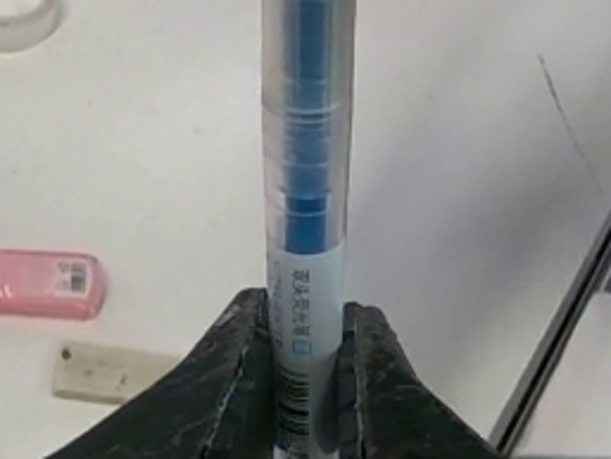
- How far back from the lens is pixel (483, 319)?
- approximately 45.5 cm
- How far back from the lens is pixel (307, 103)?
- approximately 10.5 cm
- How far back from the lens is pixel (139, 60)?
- approximately 46.2 cm
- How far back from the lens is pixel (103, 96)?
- approximately 44.4 cm
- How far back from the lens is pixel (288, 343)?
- approximately 12.5 cm
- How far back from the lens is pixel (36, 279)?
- approximately 37.6 cm
